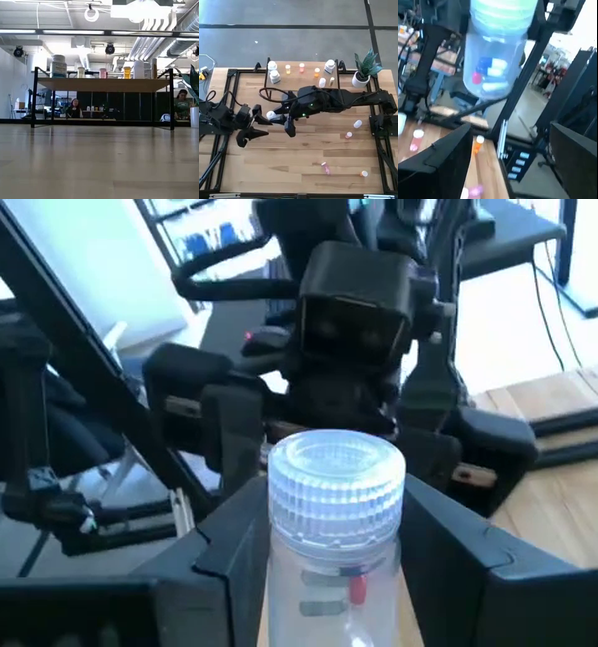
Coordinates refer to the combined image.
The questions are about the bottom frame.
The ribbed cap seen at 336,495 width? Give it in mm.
~29 millimetres

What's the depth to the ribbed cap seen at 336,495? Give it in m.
~0.079 metres

